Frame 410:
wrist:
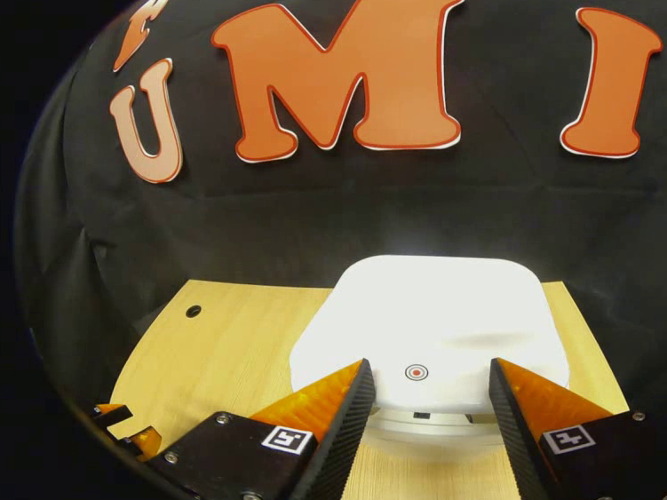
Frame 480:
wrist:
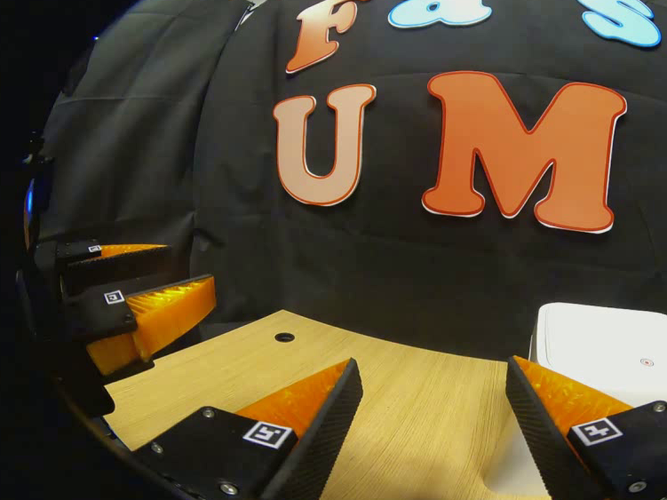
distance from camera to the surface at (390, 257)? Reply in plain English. It's 22.6 inches away.
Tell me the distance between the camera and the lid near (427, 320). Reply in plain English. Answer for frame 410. It's roughly 8.0 inches from the lens.
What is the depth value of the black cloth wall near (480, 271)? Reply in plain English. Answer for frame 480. Roughly 18.4 inches from the viewpoint.
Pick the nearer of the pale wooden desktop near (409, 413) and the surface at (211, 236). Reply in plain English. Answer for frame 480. The nearer one is the pale wooden desktop near (409, 413).
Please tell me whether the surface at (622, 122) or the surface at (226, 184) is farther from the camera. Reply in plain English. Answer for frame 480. I'd go with the surface at (226, 184).
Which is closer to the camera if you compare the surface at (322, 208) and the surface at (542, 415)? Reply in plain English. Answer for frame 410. The surface at (542, 415) is closer.
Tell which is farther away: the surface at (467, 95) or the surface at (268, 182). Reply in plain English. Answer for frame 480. That would be the surface at (268, 182).
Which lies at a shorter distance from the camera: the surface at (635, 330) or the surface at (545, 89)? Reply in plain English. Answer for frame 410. Should be the surface at (545, 89).
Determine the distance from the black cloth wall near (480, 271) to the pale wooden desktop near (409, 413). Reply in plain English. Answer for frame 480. 12.8 inches
